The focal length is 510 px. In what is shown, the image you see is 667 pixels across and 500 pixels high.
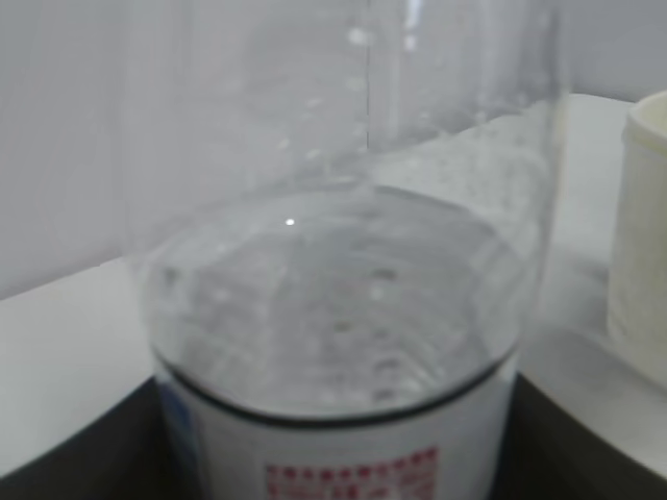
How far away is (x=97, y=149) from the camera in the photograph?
12.36 inches

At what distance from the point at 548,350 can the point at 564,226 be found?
0.144 metres

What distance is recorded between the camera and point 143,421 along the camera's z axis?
8.4cm

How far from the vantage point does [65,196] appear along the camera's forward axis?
0.313 m

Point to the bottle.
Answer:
(334, 207)

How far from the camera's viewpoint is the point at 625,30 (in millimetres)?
611

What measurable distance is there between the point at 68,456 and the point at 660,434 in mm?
207

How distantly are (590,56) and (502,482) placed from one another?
68.9 cm

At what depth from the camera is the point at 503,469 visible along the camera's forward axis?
95 millimetres

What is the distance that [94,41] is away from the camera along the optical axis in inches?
11.52

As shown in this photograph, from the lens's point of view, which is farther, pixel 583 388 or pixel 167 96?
pixel 167 96

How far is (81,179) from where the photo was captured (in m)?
0.316

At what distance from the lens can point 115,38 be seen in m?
0.297

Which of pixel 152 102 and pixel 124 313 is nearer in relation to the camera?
pixel 124 313

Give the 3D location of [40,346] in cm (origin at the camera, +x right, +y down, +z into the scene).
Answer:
(-13.6, 5.2, 23.9)

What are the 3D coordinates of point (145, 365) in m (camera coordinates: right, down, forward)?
(-0.083, 0.058, 0.228)

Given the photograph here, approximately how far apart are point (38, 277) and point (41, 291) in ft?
0.106

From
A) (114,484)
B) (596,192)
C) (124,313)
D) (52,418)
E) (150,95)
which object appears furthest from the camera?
(596,192)
